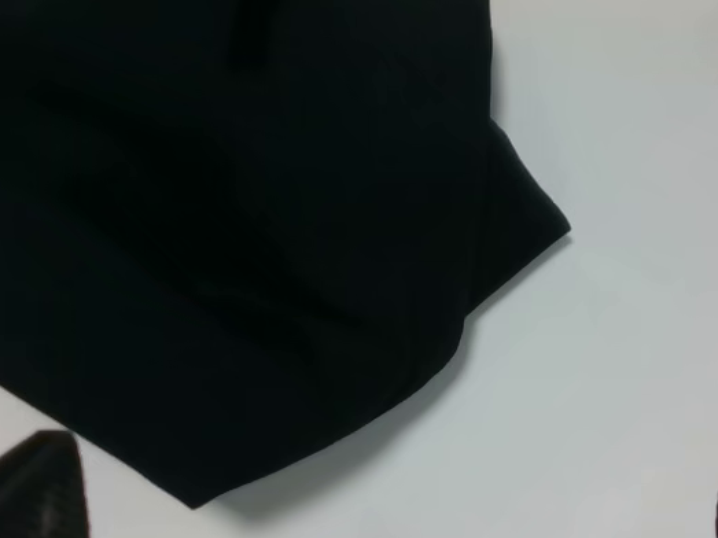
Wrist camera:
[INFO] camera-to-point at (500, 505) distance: 331 mm
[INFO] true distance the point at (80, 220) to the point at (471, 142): 146 mm
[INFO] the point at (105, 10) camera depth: 289 mm
